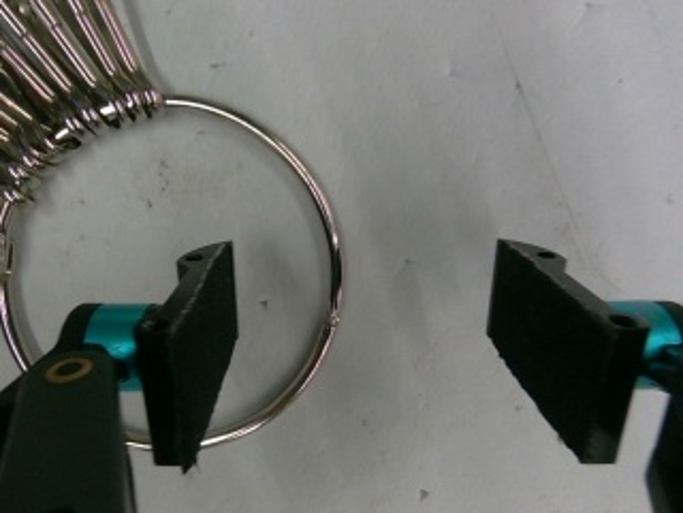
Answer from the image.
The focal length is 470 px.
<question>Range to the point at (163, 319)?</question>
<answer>2.6 inches</answer>
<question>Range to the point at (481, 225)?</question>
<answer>4.6 inches</answer>
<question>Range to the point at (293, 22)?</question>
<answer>4.2 inches</answer>
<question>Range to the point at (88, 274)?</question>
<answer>4.3 inches</answer>
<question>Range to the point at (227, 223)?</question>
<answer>4.4 inches</answer>
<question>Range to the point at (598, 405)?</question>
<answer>2.6 inches</answer>
